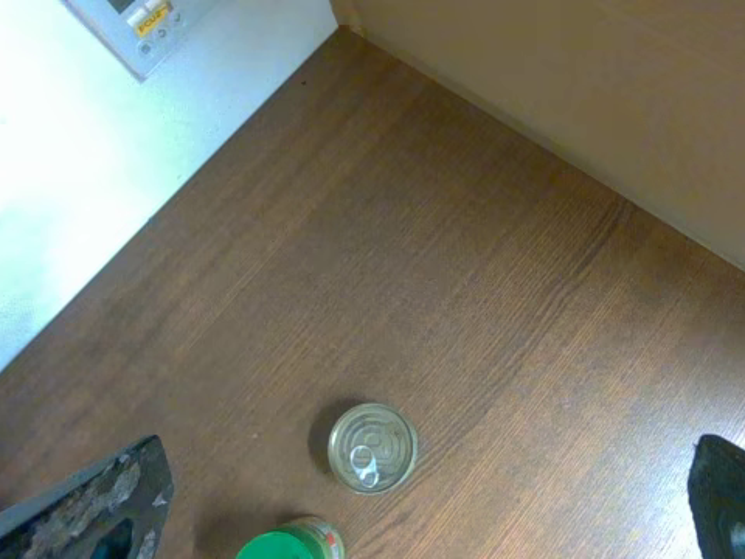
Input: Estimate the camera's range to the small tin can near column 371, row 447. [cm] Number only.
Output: 43.6
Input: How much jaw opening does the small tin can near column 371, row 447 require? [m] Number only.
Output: 0.077
